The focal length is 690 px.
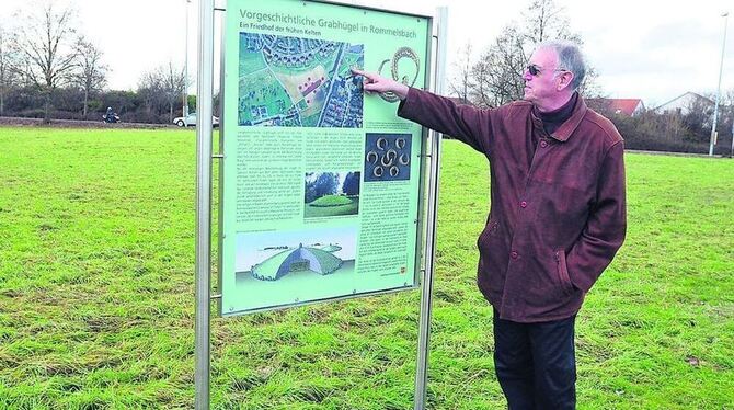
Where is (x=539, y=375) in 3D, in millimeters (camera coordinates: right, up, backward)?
(760, -750, -3053)

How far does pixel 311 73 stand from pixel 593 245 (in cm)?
134

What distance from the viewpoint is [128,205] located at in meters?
9.88

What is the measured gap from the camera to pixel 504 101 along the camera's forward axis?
28.6m

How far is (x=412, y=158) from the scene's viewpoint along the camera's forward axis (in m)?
3.25

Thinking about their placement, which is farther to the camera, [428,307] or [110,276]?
[110,276]

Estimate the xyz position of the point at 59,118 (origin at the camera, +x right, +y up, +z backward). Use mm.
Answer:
(-14383, 4025, -32438)

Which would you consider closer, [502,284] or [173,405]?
[502,284]

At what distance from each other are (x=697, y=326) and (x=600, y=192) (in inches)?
140

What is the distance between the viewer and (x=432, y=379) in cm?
442

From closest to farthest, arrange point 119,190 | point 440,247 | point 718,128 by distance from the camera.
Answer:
point 440,247, point 119,190, point 718,128

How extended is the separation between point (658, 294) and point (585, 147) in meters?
4.47

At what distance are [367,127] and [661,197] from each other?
13078 millimetres

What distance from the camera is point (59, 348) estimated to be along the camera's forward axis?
176 inches

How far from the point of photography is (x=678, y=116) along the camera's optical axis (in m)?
43.5

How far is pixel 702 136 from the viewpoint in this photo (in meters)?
43.5

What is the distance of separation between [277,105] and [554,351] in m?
1.57

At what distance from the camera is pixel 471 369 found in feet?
15.0

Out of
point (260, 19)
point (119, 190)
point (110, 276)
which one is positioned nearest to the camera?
point (260, 19)

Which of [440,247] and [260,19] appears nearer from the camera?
[260,19]

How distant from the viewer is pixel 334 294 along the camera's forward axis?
308 centimetres

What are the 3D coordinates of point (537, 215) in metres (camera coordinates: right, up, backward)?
(0.70, -0.04, -2.85)

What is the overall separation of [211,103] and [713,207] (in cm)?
1313
